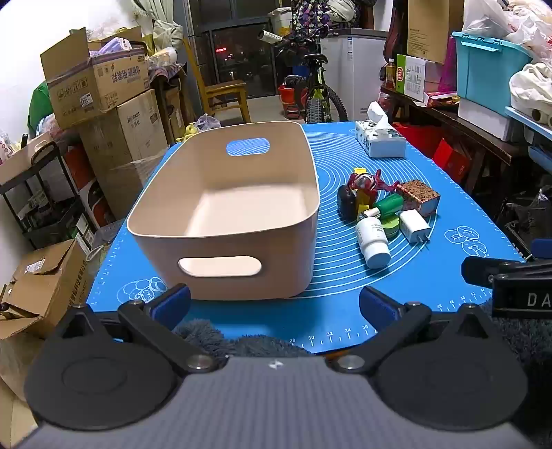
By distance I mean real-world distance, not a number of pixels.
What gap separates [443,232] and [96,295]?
535 millimetres

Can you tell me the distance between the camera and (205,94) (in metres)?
1.824

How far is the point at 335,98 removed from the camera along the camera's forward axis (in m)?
1.462

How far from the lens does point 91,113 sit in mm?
698

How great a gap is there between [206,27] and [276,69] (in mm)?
1060

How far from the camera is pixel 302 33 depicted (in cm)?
170.6

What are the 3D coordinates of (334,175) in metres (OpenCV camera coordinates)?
(0.110, -0.099, 0.496)

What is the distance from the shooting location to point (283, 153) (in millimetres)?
452

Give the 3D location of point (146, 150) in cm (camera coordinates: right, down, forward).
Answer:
(-60.4, -34.6, 103.8)

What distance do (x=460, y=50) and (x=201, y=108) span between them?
1.853m

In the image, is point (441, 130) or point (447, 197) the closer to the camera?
point (447, 197)

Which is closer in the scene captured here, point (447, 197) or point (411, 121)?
point (447, 197)

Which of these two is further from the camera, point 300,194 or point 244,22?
point 244,22

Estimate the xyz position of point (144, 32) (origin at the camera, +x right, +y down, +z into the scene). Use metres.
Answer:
(-1.042, -1.492, 1.372)

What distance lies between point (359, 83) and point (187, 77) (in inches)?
51.80

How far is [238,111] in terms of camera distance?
261.9 centimetres

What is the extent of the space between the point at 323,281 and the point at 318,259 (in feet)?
0.121

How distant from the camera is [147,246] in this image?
0.722 feet

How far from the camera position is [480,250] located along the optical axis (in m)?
0.299

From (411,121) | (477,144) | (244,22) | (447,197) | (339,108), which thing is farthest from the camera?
(244,22)

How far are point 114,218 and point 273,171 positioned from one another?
1.061 metres

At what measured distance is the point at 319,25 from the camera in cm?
166.6

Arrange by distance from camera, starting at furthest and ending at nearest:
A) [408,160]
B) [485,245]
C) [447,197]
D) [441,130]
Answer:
[441,130] > [408,160] > [447,197] > [485,245]
